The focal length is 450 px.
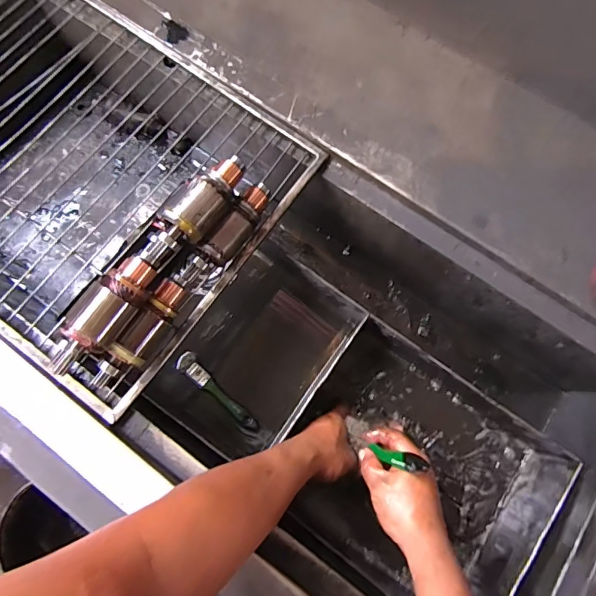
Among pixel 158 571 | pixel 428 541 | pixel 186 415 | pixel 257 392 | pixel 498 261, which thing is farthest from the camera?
pixel 186 415

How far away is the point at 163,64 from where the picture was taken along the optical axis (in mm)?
634

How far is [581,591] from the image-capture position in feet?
1.67

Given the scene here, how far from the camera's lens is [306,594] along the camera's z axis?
1.589 feet

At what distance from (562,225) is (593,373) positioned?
0.679 ft

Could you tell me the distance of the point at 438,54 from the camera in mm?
615

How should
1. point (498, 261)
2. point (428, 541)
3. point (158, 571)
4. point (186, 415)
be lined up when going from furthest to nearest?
point (186, 415), point (498, 261), point (428, 541), point (158, 571)

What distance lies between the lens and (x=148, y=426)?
53.3 centimetres

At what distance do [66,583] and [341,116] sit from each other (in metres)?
0.56

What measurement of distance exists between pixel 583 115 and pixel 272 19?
0.45 meters

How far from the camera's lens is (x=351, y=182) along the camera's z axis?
23.92 inches

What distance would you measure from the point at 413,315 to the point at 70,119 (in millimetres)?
601

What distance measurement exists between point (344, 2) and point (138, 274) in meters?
0.51

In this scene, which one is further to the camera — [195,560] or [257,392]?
[257,392]

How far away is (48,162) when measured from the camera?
589 millimetres

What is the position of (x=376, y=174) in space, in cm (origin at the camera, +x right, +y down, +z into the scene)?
(10.5, -16.8, 58.1)

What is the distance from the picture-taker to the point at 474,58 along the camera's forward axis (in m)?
0.61

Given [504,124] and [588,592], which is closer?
[588,592]

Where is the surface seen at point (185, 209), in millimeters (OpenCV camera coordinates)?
(-125, -101, 489)

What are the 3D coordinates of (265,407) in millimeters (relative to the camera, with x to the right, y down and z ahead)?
(-55, 183, 787)

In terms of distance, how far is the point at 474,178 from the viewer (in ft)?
1.90

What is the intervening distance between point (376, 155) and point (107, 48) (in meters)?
0.43
